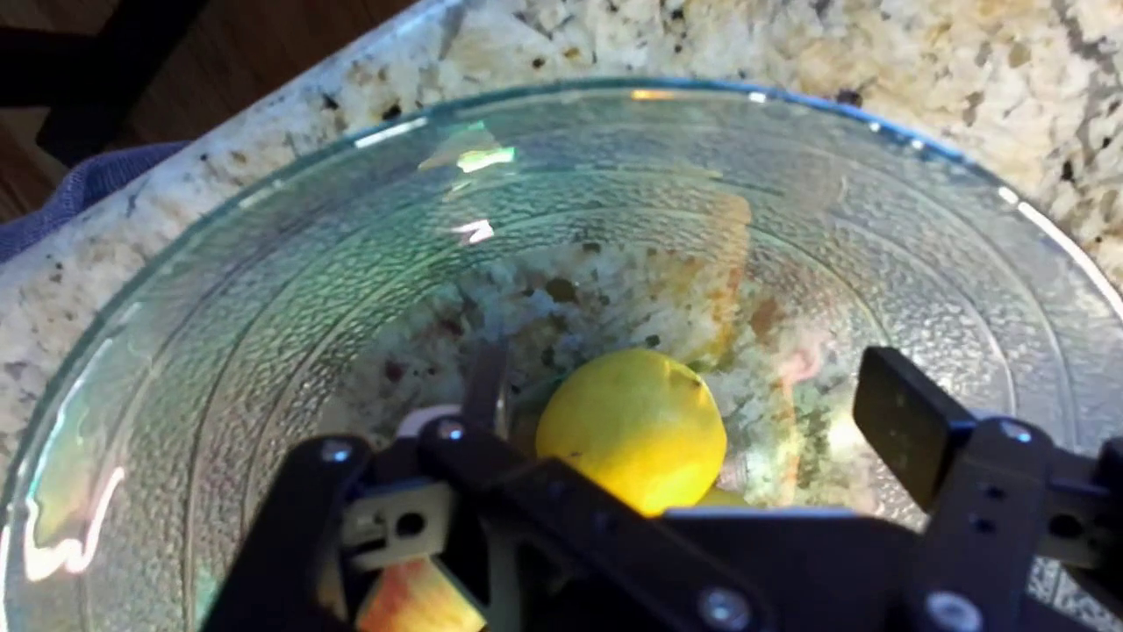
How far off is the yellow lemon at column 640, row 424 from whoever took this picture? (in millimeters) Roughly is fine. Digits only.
192
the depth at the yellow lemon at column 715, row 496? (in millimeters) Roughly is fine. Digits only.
226
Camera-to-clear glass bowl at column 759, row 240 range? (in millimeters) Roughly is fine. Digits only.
187
